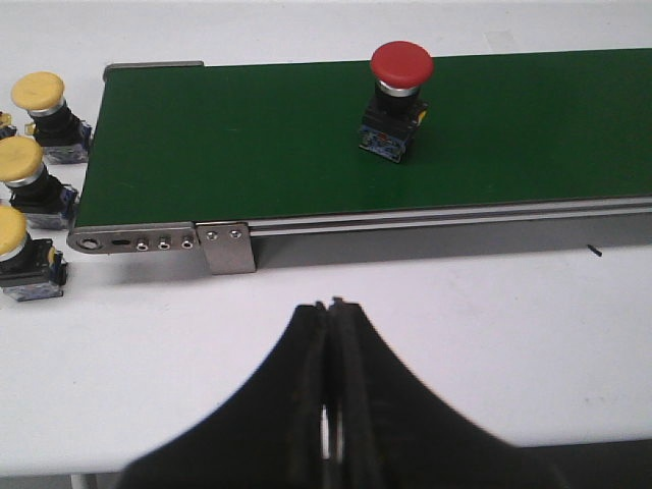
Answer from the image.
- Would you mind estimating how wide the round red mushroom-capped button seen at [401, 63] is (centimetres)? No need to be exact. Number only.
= 4
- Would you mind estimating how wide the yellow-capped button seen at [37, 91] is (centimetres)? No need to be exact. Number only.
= 4
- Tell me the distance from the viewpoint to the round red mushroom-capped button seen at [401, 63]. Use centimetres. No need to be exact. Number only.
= 30
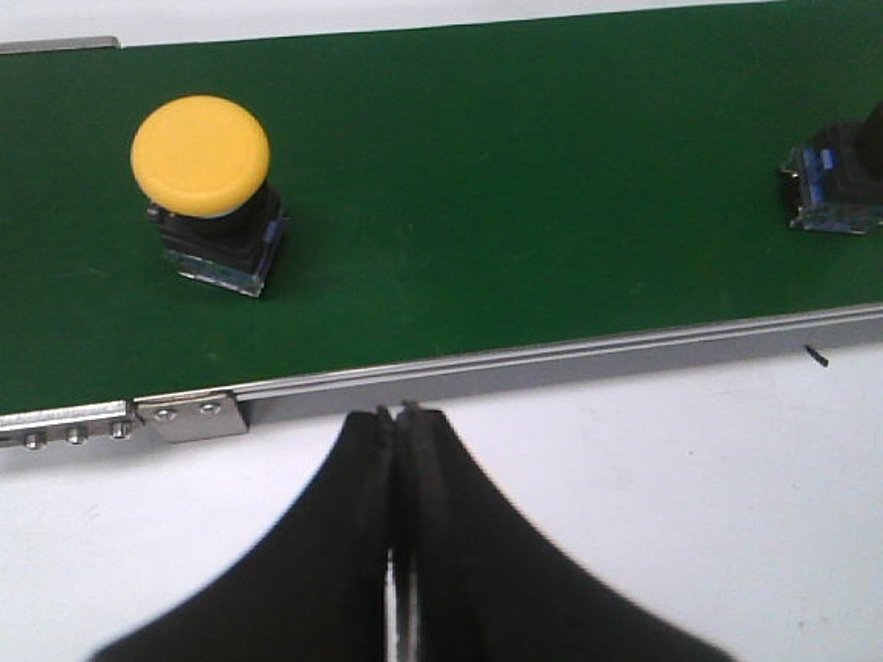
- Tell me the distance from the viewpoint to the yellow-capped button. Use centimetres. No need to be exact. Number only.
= 22
